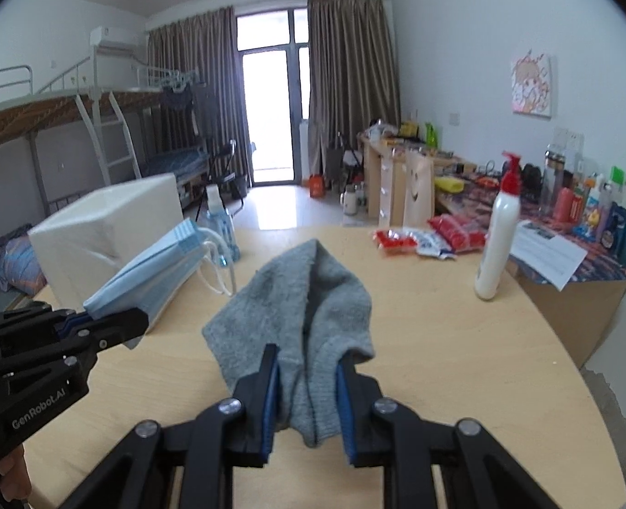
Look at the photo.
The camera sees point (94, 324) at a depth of 11.6 cm.
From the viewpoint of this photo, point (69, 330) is 10.7 cm away.
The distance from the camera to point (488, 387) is 21.5 cm.
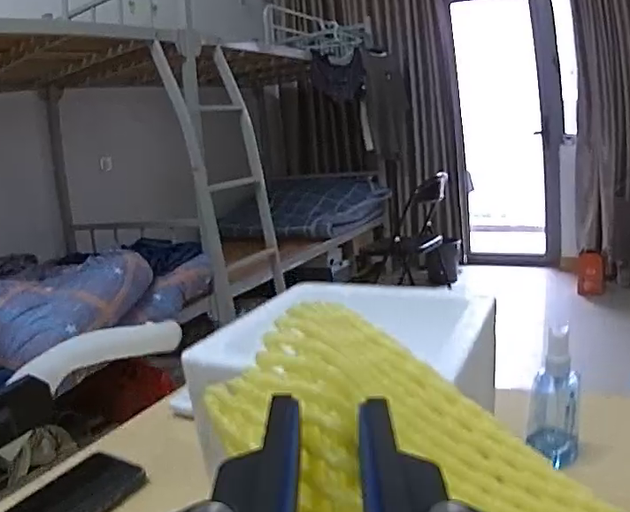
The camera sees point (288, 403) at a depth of 11.1 cm.
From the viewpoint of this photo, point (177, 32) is 190.4 cm away.
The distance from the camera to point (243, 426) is 13.2 cm.
